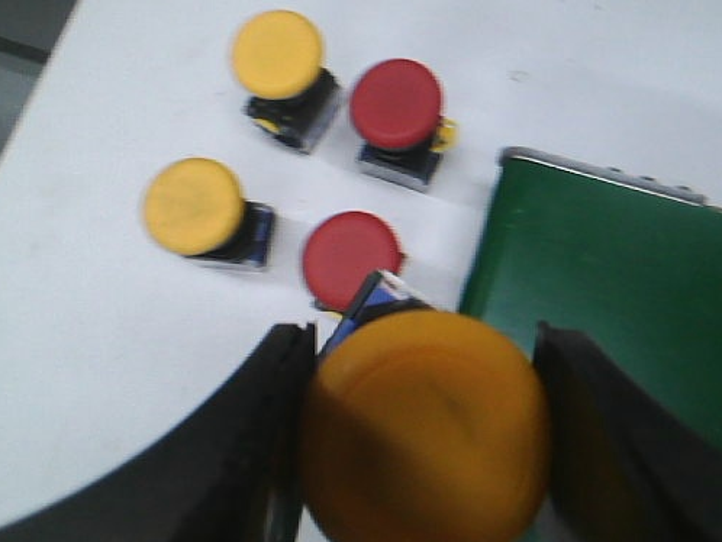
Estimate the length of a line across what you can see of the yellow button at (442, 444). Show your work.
Real span ≈ 3.6 cm
Edges: (300, 444), (548, 444)
Span in the image = 548 - 300 = 248 px
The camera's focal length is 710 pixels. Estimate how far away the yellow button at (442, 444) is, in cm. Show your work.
Depth = focal length × real span / span in the image = 710 × 3.6 / 248 = 10.3 cm
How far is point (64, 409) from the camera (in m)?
0.326
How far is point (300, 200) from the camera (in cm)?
34.9
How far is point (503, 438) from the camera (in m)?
0.101
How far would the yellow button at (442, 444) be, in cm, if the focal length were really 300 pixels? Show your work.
Depth = focal length × real span / span in the image = 300 × 3.6 / 248 = 4.4 cm
